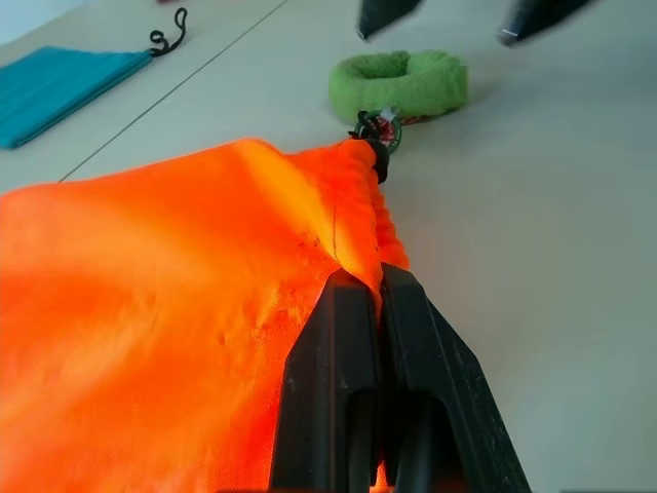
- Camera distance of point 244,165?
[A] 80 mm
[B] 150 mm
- B
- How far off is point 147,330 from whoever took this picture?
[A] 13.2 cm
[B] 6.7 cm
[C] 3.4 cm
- A
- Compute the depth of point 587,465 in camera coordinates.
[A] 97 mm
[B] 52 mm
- A
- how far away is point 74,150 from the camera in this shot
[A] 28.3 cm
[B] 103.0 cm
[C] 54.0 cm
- A
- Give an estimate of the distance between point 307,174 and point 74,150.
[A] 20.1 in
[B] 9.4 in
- B
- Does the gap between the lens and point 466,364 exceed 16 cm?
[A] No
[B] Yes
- A
